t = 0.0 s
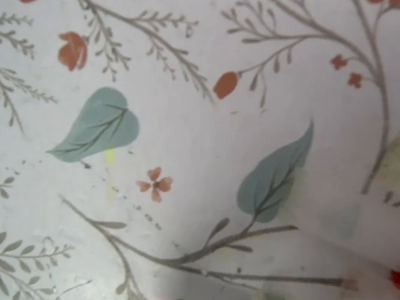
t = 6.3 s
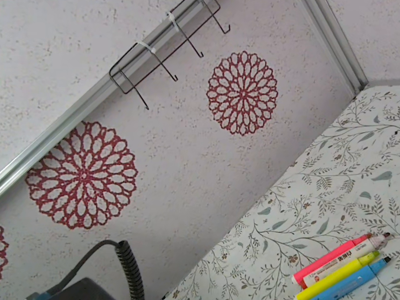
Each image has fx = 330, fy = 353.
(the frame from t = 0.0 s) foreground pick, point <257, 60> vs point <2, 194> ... point <257, 60>
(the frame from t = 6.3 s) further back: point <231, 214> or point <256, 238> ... point <231, 214>
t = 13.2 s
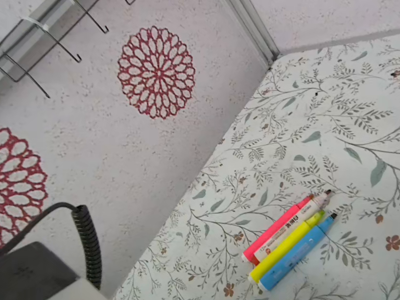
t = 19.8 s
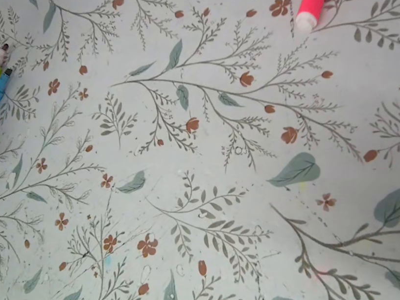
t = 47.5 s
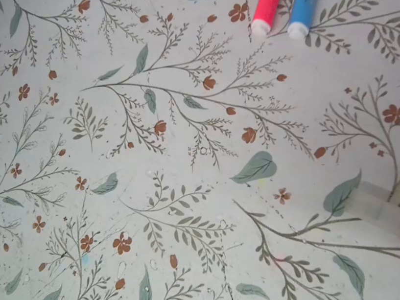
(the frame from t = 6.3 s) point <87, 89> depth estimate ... 25 inches
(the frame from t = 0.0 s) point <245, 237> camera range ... 4 inches
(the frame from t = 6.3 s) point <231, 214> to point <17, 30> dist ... 21 inches
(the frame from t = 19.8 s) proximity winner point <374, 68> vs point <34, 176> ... point <374, 68>
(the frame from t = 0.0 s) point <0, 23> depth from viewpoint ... 5 inches
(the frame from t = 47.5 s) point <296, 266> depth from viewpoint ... 8 inches
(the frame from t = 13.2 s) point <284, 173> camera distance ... 20 inches
